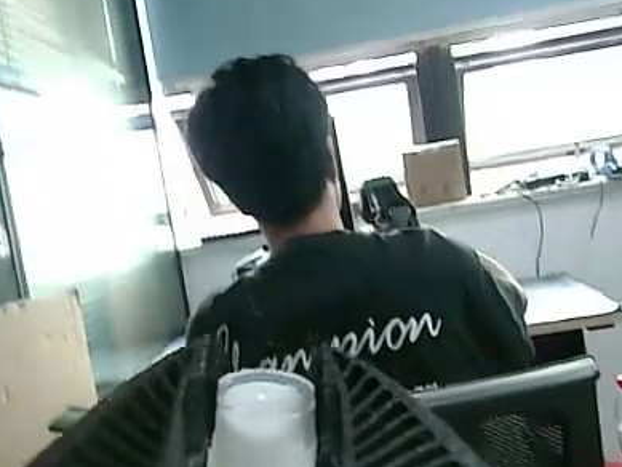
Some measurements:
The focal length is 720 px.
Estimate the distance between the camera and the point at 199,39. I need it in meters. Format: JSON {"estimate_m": 2.30}
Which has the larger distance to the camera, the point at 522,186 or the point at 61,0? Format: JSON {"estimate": "point at 522,186"}
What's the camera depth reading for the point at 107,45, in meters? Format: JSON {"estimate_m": 1.93}
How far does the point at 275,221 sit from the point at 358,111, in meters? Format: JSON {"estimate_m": 1.58}
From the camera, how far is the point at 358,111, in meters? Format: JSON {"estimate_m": 2.45}
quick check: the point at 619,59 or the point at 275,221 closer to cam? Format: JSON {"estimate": "point at 275,221"}
